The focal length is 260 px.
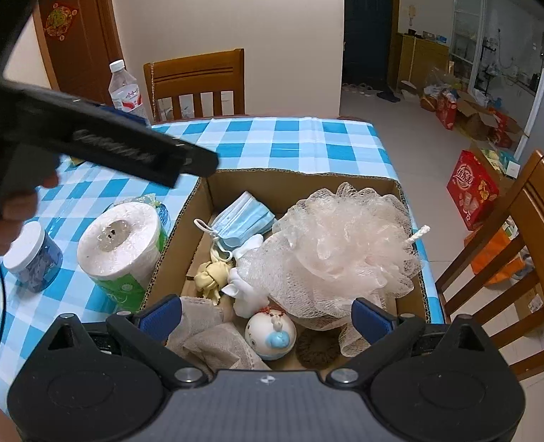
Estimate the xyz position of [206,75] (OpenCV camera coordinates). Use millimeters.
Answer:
(-234, -529, 835)

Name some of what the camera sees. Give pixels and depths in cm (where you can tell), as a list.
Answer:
- mask (243, 219): 31.1 cm
- peach bath pouf (341, 246): 19.1 cm
- yellow knotted cloth (211, 274): 26.8 cm
- white-and-blue toy ball (270, 333): 20.4 cm
- wrapped toilet roll (120, 242): 23.1 cm
- white-lidded jar (33, 258)

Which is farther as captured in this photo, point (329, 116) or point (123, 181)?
point (329, 116)

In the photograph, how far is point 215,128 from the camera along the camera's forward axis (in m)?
0.60

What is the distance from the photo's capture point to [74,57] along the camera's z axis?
1.46m

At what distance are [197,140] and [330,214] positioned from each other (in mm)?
449

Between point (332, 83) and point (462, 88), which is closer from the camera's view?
point (332, 83)

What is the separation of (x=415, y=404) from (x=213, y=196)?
13.75 inches

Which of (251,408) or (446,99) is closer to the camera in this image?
(251,408)

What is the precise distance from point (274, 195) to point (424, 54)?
370.0 centimetres

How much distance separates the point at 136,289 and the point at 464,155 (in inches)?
73.56

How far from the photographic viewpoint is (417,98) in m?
2.90

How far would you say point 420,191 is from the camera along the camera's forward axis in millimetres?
1589

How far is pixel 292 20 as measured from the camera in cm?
153.7

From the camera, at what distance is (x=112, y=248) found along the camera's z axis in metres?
0.23

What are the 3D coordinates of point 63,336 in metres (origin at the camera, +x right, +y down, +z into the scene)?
(-0.068, 0.036, 0.059)

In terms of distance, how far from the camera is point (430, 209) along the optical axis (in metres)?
1.47

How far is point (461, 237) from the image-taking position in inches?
51.26
